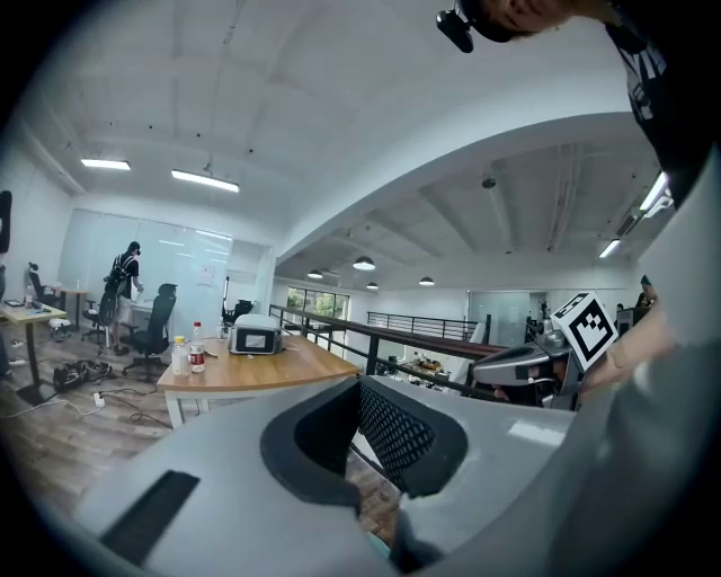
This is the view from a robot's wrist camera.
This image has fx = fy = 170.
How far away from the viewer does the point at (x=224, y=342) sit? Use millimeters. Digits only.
1037

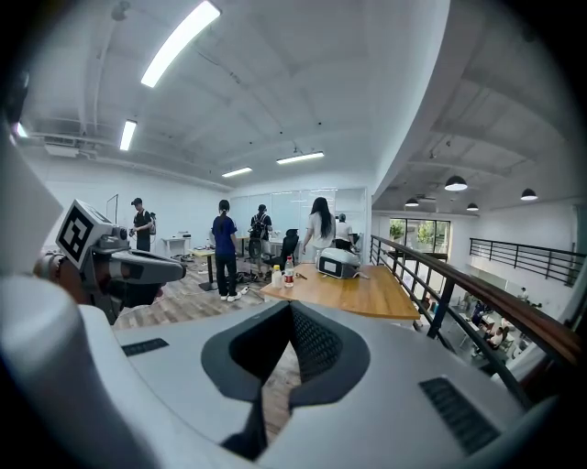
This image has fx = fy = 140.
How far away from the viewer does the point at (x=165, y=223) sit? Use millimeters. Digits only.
3575

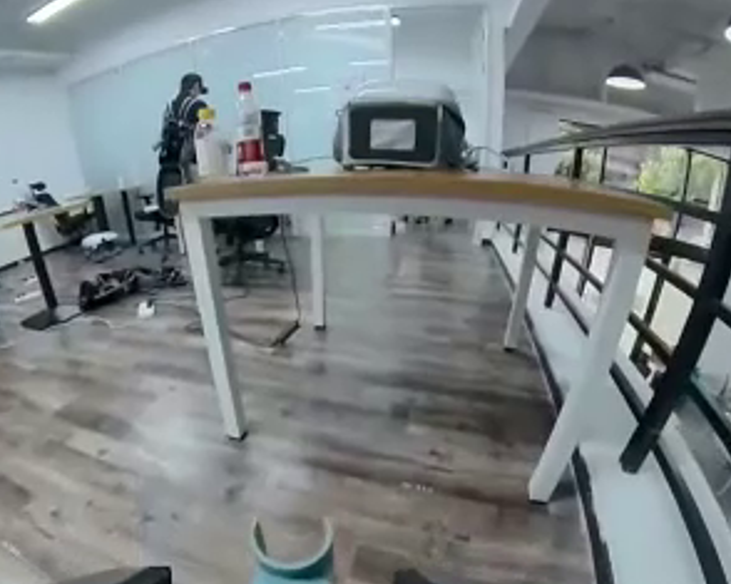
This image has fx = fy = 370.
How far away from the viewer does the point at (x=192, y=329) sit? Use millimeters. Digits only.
1877

